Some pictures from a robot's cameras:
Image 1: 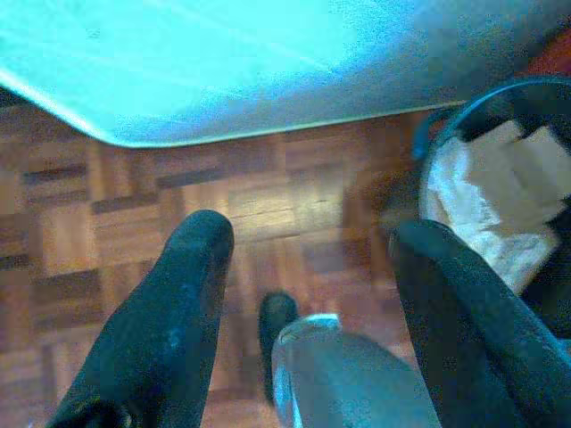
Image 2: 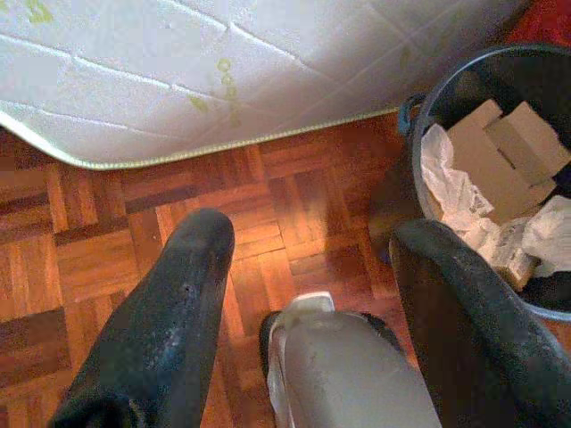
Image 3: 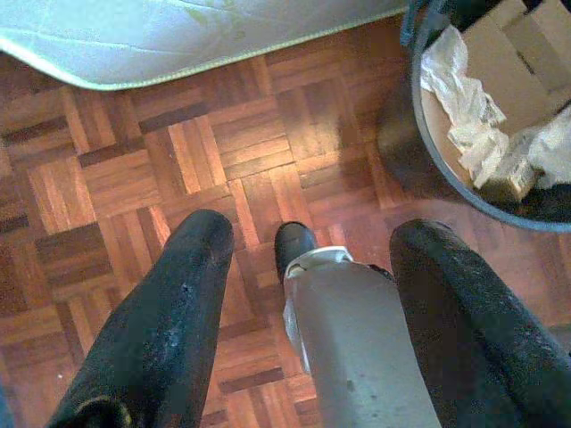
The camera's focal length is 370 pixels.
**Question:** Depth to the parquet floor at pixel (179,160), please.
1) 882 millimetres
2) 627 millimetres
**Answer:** 2

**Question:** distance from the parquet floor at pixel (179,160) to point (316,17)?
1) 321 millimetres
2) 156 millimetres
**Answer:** 1

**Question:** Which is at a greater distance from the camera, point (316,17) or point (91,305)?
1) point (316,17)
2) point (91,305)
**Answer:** 2

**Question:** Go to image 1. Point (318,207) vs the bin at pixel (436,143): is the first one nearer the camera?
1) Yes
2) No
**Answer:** 2

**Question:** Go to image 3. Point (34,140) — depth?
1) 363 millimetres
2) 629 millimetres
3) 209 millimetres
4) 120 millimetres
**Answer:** 2

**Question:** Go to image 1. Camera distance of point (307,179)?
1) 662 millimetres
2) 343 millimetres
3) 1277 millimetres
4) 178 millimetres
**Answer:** 1

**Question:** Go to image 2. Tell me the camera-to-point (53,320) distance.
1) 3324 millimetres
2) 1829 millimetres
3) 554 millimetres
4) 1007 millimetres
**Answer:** 3

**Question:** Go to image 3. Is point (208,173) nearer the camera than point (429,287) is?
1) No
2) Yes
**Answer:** 1

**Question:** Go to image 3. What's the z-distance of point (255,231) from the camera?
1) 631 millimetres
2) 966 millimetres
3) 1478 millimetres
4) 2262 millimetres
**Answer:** 1

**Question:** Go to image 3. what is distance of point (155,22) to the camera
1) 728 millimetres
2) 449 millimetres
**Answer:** 2

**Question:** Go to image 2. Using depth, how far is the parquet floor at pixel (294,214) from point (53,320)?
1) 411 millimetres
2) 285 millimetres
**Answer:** 1

